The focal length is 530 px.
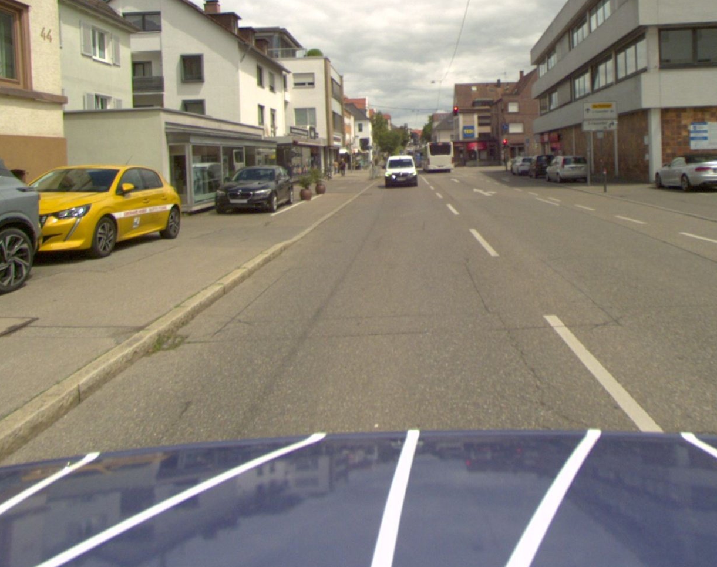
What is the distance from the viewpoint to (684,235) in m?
9.82

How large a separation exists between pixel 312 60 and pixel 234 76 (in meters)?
17.1

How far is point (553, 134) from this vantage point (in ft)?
144

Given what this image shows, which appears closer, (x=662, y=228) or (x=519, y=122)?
(x=662, y=228)

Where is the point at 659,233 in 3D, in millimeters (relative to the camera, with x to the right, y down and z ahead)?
(6103, -965, 10264)

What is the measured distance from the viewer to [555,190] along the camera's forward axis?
22.6 metres

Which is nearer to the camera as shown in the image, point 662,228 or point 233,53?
point 662,228

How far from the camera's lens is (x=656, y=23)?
66.1ft

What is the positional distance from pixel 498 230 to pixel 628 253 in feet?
10.8

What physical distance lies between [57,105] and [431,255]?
26.2 feet

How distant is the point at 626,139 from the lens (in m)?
25.5

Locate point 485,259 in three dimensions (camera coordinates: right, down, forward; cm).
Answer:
(204, -37, 835)

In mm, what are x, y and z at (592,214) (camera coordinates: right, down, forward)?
(6246, -1777, 13553)

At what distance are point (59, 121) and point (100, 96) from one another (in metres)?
13.3

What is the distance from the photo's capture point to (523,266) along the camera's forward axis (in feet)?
25.4

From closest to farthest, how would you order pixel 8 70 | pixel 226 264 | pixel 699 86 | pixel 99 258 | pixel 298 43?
1. pixel 226 264
2. pixel 99 258
3. pixel 8 70
4. pixel 699 86
5. pixel 298 43

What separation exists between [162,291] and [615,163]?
91.0ft

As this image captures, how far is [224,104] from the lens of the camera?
103 ft

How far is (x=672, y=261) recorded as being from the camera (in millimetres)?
7696

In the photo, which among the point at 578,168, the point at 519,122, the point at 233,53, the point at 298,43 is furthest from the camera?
the point at 519,122

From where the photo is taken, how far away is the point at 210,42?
30.4 metres

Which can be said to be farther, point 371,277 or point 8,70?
point 8,70

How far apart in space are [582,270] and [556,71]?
37914 millimetres
